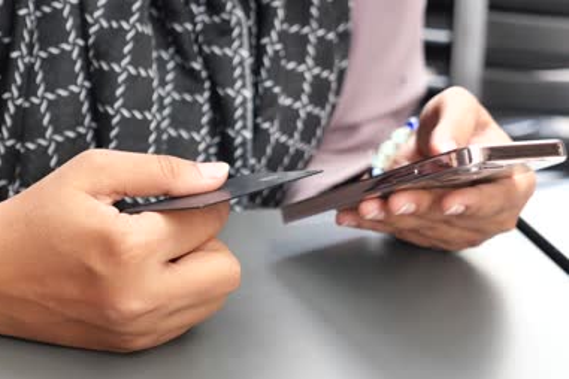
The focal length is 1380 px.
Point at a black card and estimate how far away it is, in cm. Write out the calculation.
Pixel: (226, 191)
Opposite edges: (126, 212), (320, 170)
Size in the image = sqrt((320 - 126)^2 + (212 - 170)^2) = 198 px
Physical size ≈ 8.0 cm
Distance from the camera = focal length * physical size / size in the image = 1380 * 8.0 / 198 = 55.8 cm
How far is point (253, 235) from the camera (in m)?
0.682
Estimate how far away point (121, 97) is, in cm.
69.9
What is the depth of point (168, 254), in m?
0.562
